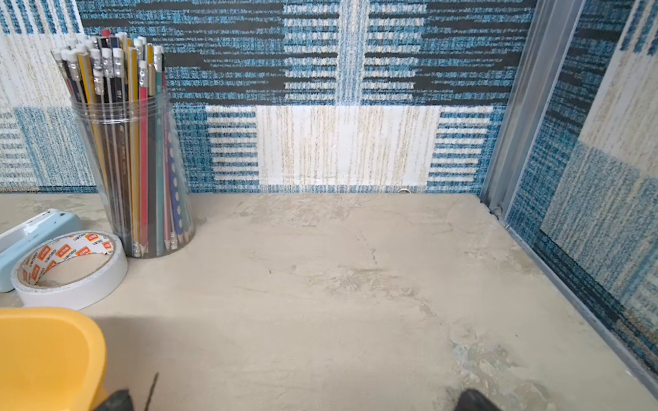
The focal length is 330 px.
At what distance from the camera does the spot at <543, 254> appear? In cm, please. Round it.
45
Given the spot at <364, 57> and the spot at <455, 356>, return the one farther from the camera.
spot at <364, 57>
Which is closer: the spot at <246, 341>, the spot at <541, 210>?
spot at <246, 341>
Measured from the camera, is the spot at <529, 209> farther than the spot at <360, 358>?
Yes
